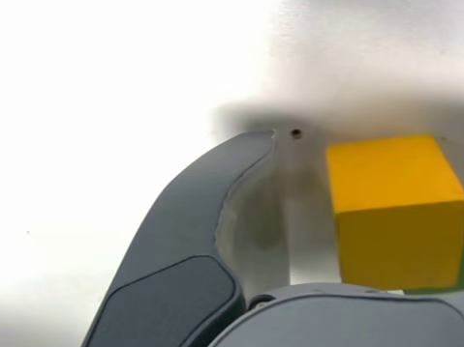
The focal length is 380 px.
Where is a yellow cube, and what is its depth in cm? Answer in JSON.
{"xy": [400, 202], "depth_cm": 11.1}
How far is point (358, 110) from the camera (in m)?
0.137
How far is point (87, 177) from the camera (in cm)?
15.9
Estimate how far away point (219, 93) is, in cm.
13.5
